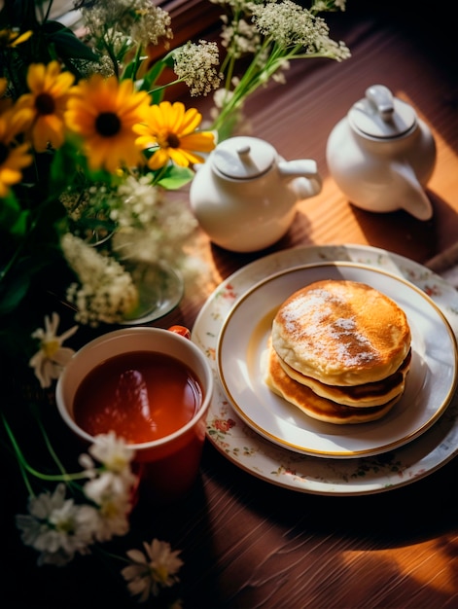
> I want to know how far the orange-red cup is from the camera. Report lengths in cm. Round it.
I'd say 58 centimeters.
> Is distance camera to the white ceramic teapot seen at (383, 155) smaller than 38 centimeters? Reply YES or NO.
NO
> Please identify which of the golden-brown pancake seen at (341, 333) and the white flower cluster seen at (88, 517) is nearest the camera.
It's the white flower cluster.
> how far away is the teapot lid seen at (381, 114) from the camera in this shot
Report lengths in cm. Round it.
About 75 centimeters from the camera.
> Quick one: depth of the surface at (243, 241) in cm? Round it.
It's 76 centimeters away.
